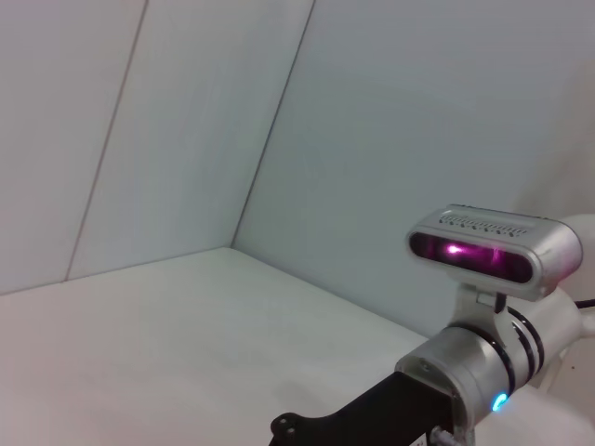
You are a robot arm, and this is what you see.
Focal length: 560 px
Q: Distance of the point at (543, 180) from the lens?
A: 79.7 centimeters
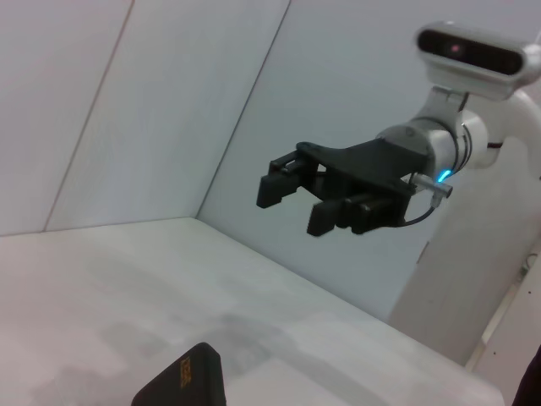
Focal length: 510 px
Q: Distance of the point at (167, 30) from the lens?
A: 60.6 centimeters
